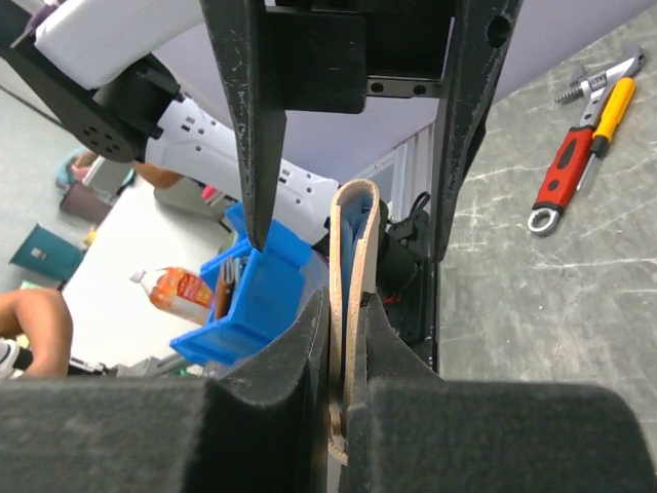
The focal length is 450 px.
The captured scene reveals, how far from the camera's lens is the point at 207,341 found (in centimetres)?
74.2

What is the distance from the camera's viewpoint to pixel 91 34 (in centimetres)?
33.9

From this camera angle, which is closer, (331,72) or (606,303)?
(331,72)

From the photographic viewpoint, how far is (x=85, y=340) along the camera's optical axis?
2.371 metres

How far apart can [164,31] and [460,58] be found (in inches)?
10.04

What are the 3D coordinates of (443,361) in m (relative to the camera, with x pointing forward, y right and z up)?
(0.466, 0.124, -0.122)

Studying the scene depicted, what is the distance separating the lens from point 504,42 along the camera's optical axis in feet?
0.468

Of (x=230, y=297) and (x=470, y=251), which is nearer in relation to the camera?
(x=470, y=251)

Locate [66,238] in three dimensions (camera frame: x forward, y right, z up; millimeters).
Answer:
(2792, -1562, 47)

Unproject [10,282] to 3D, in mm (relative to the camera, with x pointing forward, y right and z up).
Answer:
(2542, -1709, -196)

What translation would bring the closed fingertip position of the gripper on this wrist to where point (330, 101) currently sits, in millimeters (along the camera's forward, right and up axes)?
(57, -6, 85)

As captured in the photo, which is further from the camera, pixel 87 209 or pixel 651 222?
pixel 87 209

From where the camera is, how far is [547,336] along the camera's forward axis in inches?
15.30

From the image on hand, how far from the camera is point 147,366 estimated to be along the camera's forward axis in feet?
3.497

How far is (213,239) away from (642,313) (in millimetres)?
2873

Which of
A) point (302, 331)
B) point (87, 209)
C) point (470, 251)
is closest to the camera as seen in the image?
point (302, 331)

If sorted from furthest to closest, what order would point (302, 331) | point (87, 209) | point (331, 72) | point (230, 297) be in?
point (87, 209) → point (230, 297) → point (331, 72) → point (302, 331)

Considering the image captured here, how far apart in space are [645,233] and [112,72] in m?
0.468

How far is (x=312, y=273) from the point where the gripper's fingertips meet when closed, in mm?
627

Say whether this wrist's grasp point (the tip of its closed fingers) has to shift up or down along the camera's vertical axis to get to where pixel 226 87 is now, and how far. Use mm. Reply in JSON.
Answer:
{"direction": "up", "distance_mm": 73}

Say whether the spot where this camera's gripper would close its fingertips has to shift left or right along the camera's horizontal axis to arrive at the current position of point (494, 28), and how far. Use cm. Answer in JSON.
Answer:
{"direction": "right", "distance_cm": 4.8}

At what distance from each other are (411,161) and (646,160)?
371mm

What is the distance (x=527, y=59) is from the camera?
60.8 centimetres

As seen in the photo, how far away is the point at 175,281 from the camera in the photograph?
0.891m

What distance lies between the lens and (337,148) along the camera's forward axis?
0.819m

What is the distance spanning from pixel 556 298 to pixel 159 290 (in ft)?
2.387

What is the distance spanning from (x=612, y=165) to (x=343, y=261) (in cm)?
41.5
